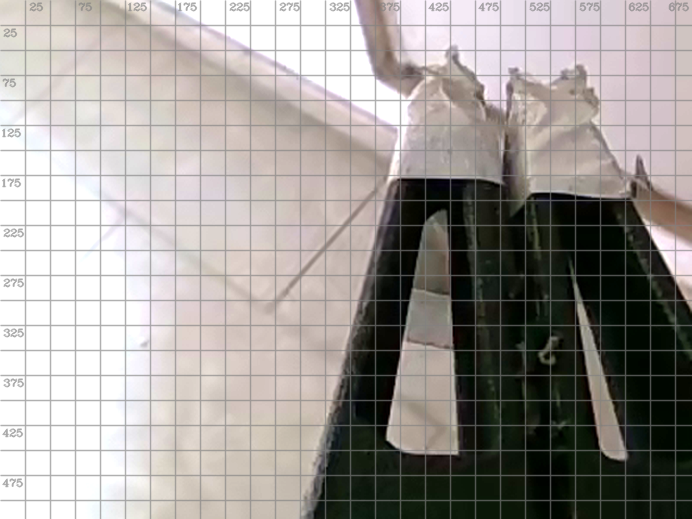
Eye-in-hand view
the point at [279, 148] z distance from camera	5.7 ft
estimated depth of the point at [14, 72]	6.4 ft
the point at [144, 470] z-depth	5.1 ft
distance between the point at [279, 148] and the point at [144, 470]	1.7 ft
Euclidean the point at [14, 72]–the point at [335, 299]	2.5 ft
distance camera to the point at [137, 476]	5.0 ft
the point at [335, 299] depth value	5.2 ft
